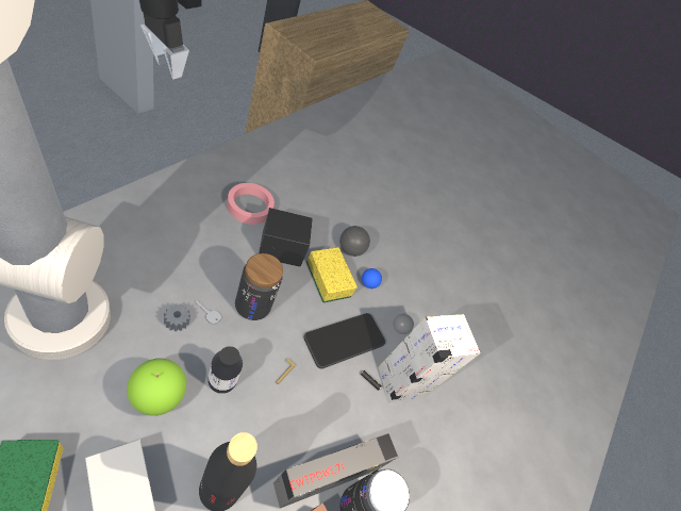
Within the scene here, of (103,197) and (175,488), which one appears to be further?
(103,197)

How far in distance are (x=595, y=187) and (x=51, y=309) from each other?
1578mm

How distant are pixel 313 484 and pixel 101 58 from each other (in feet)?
7.207

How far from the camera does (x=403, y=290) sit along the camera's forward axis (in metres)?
0.982

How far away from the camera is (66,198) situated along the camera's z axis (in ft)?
5.694

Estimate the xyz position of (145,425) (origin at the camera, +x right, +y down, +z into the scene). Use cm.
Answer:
(-29.2, 25.4, 66.8)

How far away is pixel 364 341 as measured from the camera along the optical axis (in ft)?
2.834

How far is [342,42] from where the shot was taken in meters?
1.932

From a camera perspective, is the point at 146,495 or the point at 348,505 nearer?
the point at 146,495

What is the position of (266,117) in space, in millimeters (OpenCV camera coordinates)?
(-348, -648, 2101)

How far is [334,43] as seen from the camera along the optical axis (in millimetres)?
1906

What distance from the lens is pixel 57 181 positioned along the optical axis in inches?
69.64

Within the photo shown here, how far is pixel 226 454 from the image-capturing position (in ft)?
1.614

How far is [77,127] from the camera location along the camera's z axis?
6.439ft

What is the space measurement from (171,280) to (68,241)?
0.939 feet

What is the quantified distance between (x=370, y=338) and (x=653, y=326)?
2.227 meters
